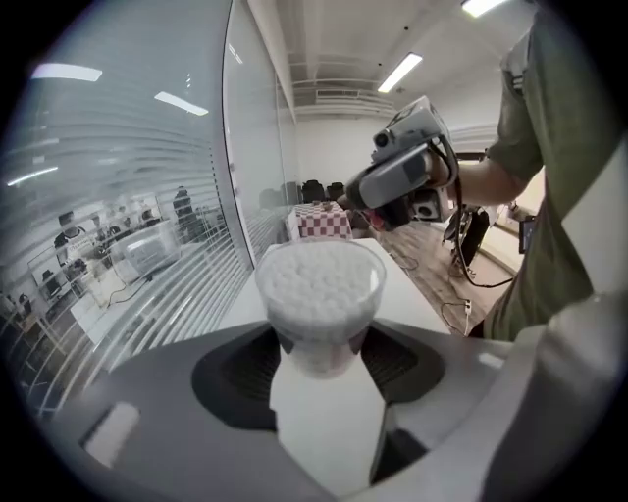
Depth of the surface at (221, 147) from the viewer?
Answer: ~16.0 inches.
What's the z-distance of the surface at (356, 222) from the camera?
Answer: ~76.9 inches.
How much further from the lens than the surface at (194, 332) is the surface at (277, 233)?
Answer: ~32.8 inches.
From this vantage point, how far off is the surface at (227, 210)?
Answer: ~19.0 inches.
